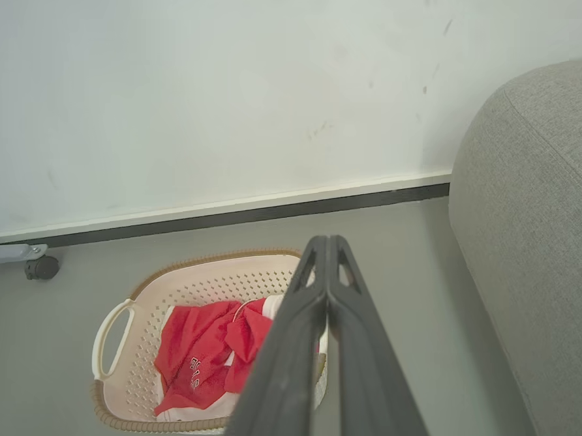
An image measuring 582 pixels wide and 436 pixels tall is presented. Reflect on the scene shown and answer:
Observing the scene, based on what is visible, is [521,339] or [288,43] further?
[288,43]

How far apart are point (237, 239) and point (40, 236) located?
483 mm

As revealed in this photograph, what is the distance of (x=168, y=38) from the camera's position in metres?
0.502

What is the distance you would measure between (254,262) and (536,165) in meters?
0.378

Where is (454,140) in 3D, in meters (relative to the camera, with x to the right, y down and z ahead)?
(0.296, -0.143, 0.551)

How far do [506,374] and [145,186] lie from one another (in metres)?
0.721

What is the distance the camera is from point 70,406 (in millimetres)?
547

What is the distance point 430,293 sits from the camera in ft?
1.641

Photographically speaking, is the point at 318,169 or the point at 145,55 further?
the point at 318,169

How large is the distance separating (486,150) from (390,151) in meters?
0.251

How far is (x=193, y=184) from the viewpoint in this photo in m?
0.686

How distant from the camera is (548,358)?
226 mm

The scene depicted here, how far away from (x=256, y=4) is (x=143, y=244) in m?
0.554

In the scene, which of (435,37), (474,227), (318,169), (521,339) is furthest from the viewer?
(318,169)

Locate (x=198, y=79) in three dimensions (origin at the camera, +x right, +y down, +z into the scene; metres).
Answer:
(-0.143, -0.218, 0.538)

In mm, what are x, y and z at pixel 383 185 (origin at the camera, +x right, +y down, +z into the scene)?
(183, -66, 618)

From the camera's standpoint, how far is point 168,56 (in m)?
0.520

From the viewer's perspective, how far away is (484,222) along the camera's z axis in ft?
1.115

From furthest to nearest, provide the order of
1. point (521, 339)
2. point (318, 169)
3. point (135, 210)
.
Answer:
point (135, 210)
point (318, 169)
point (521, 339)

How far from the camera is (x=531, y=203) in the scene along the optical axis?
255 mm

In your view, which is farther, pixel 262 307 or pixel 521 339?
pixel 262 307

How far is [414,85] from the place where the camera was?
0.498m

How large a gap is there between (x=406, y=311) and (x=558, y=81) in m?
0.366
